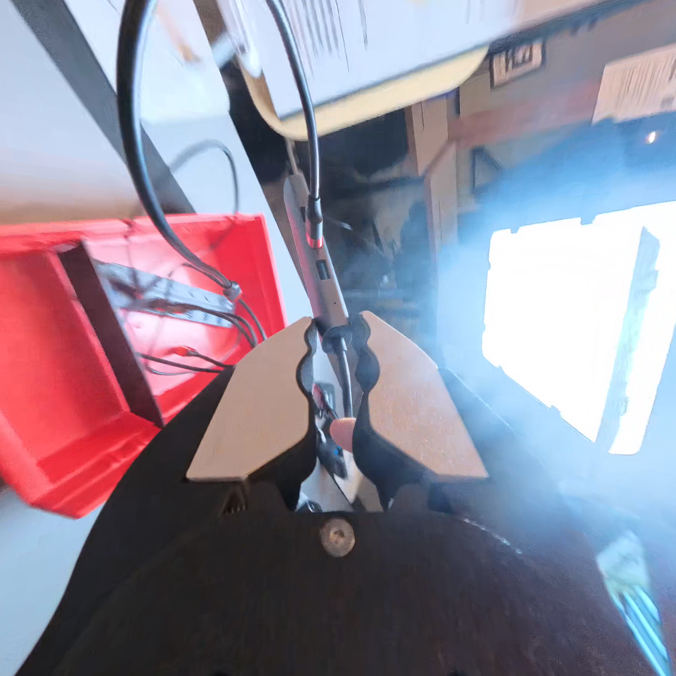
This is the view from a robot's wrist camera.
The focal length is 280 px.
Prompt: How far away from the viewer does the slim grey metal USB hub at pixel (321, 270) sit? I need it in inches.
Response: Approx. 5.6 in

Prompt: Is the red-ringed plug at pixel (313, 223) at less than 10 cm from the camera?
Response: No

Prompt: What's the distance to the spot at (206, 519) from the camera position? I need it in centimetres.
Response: Approx. 5.6 cm

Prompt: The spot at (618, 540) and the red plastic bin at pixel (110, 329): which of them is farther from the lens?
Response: The spot at (618, 540)

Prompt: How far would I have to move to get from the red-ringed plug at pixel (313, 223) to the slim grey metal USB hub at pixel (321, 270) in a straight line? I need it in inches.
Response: Approx. 0.9 in

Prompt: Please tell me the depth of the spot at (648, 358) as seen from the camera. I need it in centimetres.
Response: Approx. 21.8 cm

